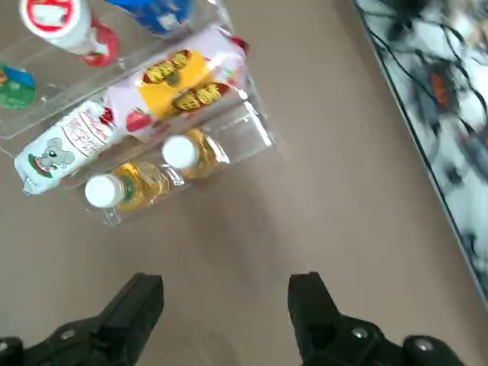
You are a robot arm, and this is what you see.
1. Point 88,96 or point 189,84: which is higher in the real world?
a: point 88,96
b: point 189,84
b
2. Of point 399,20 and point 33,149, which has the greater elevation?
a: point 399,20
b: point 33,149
b
